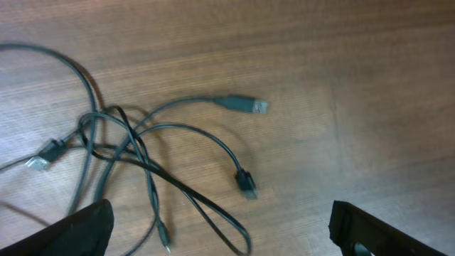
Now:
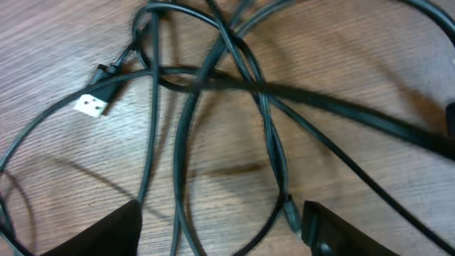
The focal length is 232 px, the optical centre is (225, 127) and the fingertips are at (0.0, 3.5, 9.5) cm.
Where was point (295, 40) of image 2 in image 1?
[170, 137]
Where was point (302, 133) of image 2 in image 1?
[173, 188]
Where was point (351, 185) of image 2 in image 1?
[197, 218]
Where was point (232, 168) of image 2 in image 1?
[131, 207]
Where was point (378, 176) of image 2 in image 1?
[210, 212]
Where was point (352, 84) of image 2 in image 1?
[198, 161]
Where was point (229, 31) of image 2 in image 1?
[134, 134]
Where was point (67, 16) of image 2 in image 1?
[33, 107]
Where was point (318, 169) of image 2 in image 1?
[181, 207]
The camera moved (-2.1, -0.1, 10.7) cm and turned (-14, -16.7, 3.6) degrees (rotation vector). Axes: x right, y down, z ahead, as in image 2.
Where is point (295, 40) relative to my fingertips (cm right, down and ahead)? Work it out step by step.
In image 1: (170, 137)
Lens distortion: small
With the camera's turn undone = (170, 137) rotated by (14, 16.7, -3.6) degrees = (237, 81)
Parallax in x = 237 − 295 = -58 px
Pixels from centre = 237 − 225 = 12 px
Depth = (focal length × move right − pixels from centre × move ahead) ÷ parallax = (232 × (-2.1) − 12 × 10.7) ÷ (-58) = (-487.2 − 128.4) ÷ (-58) = -615.6 ÷ (-58) = 10.6 cm
Right of the camera = (x − centre x) × depth ÷ focal length = (295 − 225) × 10.6 ÷ 232 = 3.2 cm
Down from the camera = (y − centre y) × depth ÷ focal length = (40 − 127) × 10.6 ÷ 232 = -4.0 cm
From the fingertips = (right, down, depth) − fingertips = (3.2, -4.0, 10.6) − (0.0, 3.5, 9.5) = (3.2, -7.5, 1.1) cm
If I closed now, would that point be between the fingertips? no
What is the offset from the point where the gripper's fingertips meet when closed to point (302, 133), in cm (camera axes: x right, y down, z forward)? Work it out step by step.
In image 1: (173, 188)
Lens distortion: small
With the camera's turn undone = (173, 188) rotated by (14, 16.7, -3.6) degrees = (244, 130)
Parallax in x = 244 − 302 = -58 px
Pixels from centre = 244 − 225 = 19 px
Depth = (focal length × move right − pixels from centre × move ahead) ÷ parallax = (232 × (-2.1) − 19 × 10.7) ÷ (-58) = (-487.2 − 203.3) ÷ (-58) = -690.5 ÷ (-58) = 11.9 cm
Right of the camera = (x − centre x) × depth ÷ focal length = (302 − 225) × 11.9 ÷ 232 = 3.9 cm
Down from the camera = (y − centre y) × depth ÷ focal length = (133 − 127) × 11.9 ÷ 232 = 0.3 cm
From the fingertips = (right, down, depth) − fingertips = (3.9, 0.3, 11.9) − (0.0, 3.5, 9.5) = (3.9, -3.2, 2.4) cm
If I closed now, would that point be between the fingertips? no
